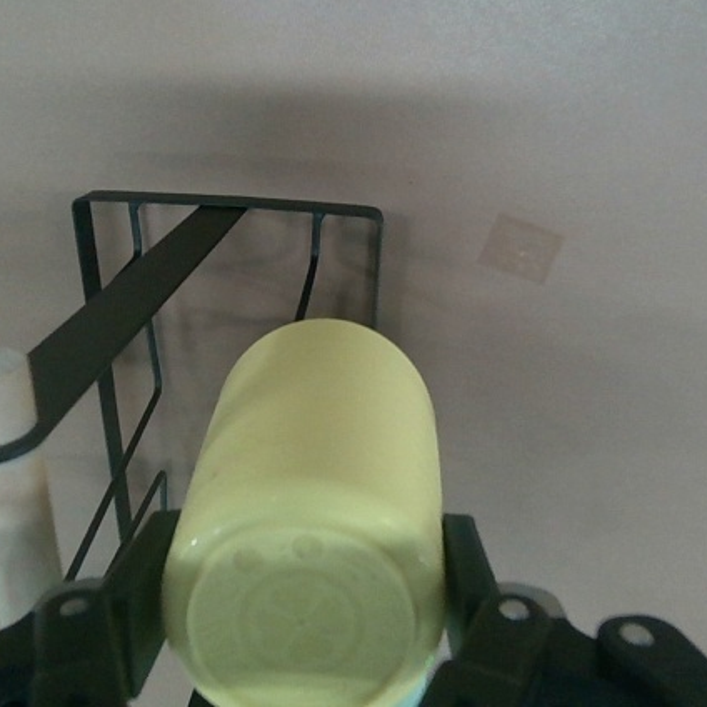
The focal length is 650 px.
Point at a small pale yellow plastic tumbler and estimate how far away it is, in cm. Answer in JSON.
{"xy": [305, 574], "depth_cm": 11.8}
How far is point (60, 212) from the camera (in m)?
0.284
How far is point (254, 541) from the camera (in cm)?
11.6
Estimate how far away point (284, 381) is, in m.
0.164
